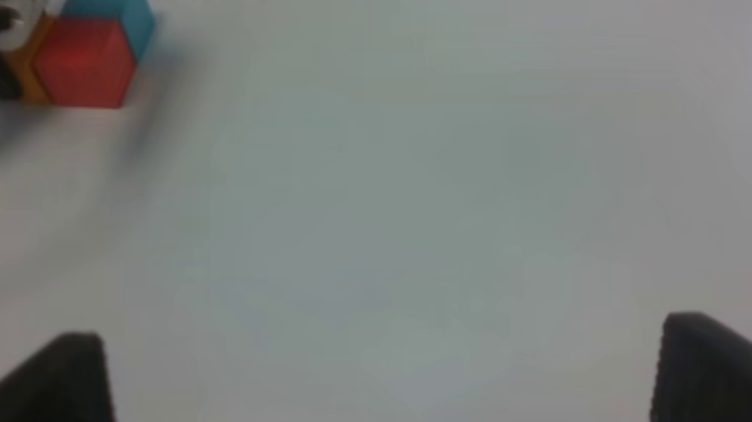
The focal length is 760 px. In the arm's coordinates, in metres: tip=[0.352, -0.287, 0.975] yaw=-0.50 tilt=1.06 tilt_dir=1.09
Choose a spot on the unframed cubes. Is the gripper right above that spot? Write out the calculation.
Unframed cubes: pixel (86, 61)
Where the gripper would land: below the picture
Error right in the picture ≈ -0.162 m
Error up in the picture ≈ 0.277 m
Picture right, in the arm's axes = (cos(yaw), sin(yaw)) = (cos(-0.50), sin(-0.50)) = (0.878, -0.479)
Picture up, in the arm's axes = (-sin(yaw), cos(yaw)) = (0.479, 0.878)
Move = error right × picture right + error up × picture up = -0.162 × (0.878, -0.479) + 0.277 × (0.479, 0.878) = (-0.010, 0.321) m
Target = tip + move = (0.352, -0.287) + (-0.010, 0.321) = (0.342, 0.034) m
Length of the move = √((-0.010)² + 0.321²) = 0.321 m
Lined up (within 0.02 m)? 0.321 ≥ 0.02, so no
